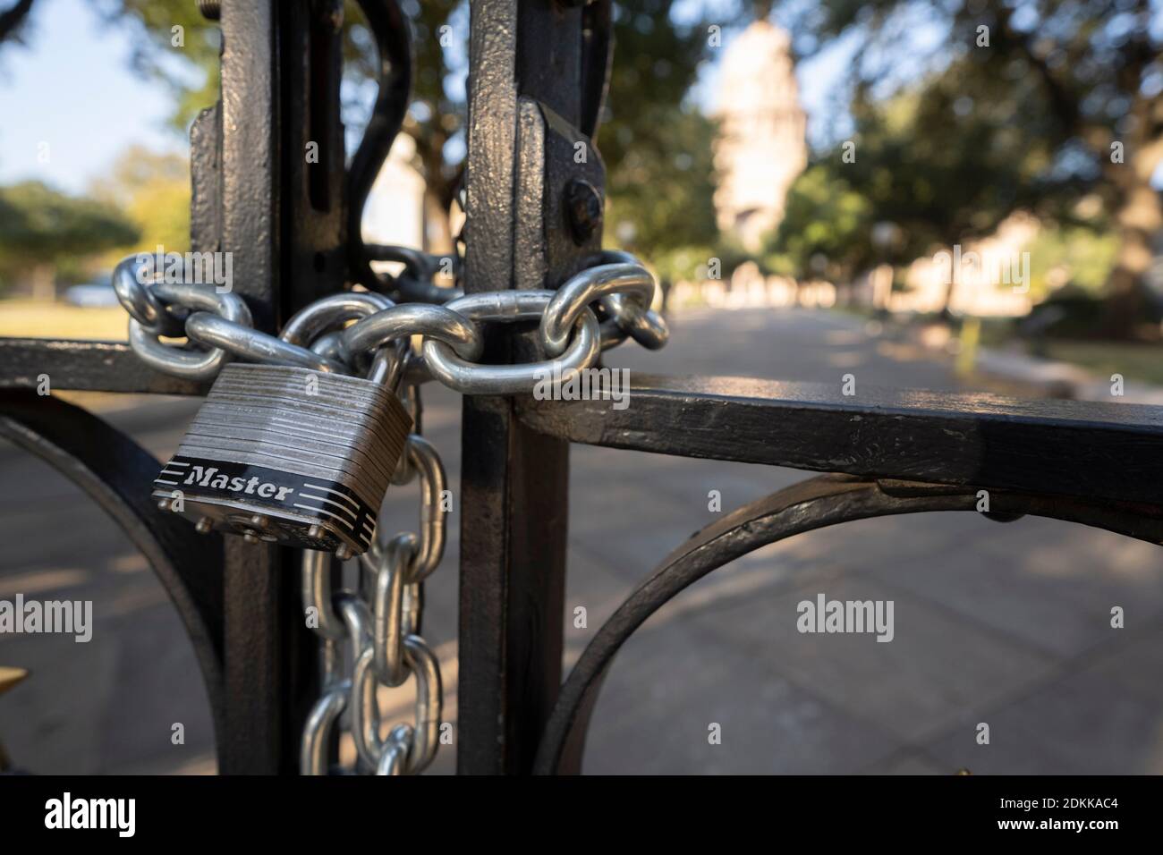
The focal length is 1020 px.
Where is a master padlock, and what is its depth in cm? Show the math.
Position in the image: (289, 456)
Endpoints: (158, 475), (403, 444)
Apparent size = sqrt((403 - 158)^2 + (475 - 444)^2) = 247 px
True size ≈ 6.2 cm
Distance = focal length * true size / apparent size = 1020 * 6.2 / 247 = 25.6 cm
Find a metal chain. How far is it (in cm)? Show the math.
Position in the image: (398, 322)
Endpoints: (132, 332), (663, 327)
Apparent size = sqrt((663 - 132)^2 + (332 - 327)^2) = 531 px
True size ≈ 13.5 cm
Distance = focal length * true size / apparent size = 1020 * 13.5 / 531 = 25.9 cm
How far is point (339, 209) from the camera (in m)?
0.266
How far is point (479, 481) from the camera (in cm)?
26.2
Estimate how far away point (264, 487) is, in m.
0.256
